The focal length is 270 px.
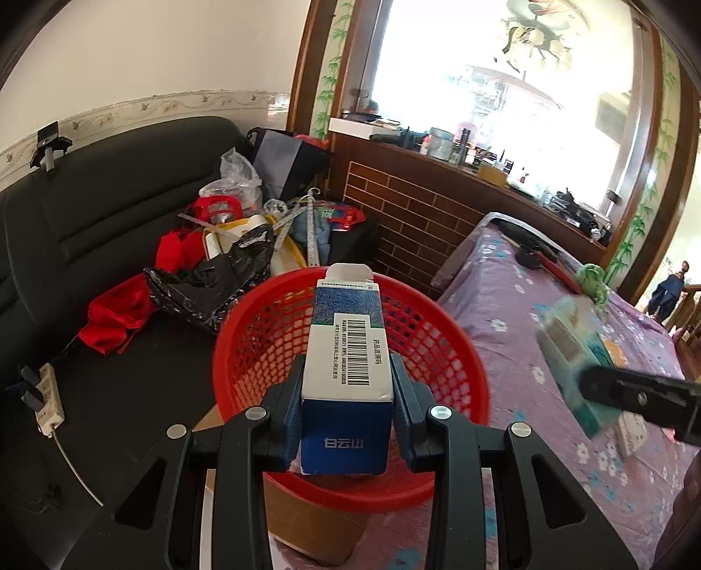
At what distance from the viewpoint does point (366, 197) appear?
1068mm

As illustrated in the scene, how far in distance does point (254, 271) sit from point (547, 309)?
1.897 feet

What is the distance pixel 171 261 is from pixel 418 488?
838 millimetres

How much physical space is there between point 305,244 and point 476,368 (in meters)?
0.71

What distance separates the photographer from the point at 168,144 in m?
0.68

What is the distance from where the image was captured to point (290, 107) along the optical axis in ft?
3.43

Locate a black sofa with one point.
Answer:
(110,228)

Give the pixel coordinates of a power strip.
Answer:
(51, 401)

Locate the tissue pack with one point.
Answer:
(578, 364)

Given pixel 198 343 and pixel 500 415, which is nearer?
pixel 500 415

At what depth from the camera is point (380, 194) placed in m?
1.02

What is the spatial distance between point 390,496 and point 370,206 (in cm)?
106.9

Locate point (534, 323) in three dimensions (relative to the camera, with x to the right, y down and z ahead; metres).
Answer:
(0.271, 0.046, 0.325)

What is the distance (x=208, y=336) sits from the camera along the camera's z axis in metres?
0.60

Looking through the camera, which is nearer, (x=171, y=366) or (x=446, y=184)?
(x=171, y=366)

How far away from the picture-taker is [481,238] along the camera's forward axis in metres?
0.56

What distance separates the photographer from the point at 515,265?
46.0cm

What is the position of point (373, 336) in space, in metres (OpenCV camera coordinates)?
(0.011, 0.020, 0.117)

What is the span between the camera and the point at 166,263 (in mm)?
689

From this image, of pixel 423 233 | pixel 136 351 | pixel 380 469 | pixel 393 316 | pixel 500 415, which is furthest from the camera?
pixel 423 233

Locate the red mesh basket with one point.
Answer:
(442, 351)
